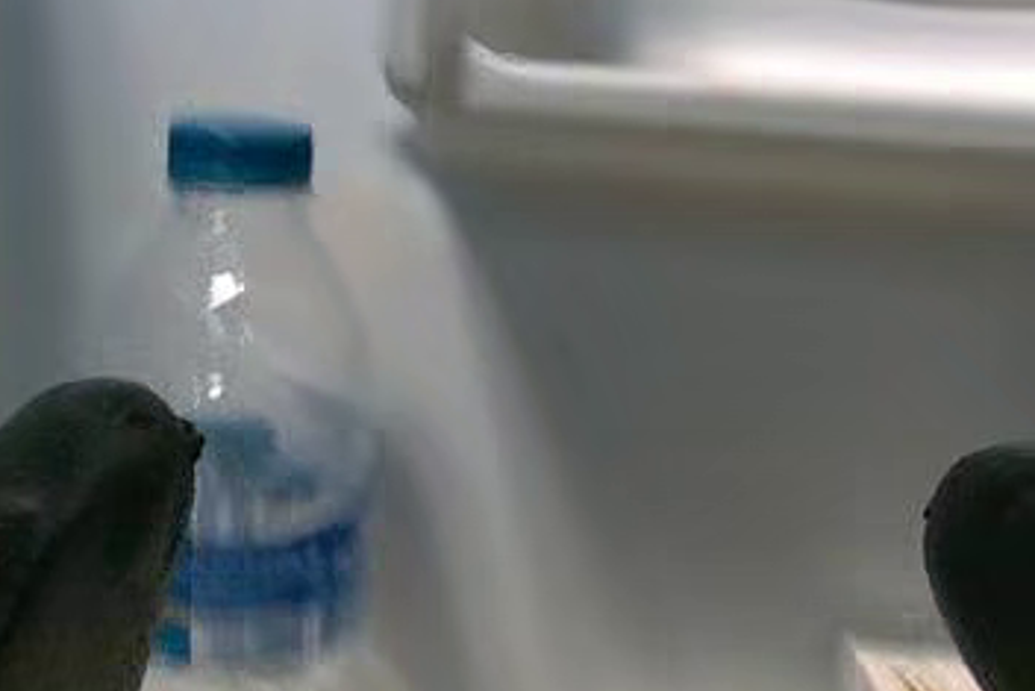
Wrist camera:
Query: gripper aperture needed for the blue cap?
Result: 0.6 inches
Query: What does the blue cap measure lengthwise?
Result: 1.2 inches
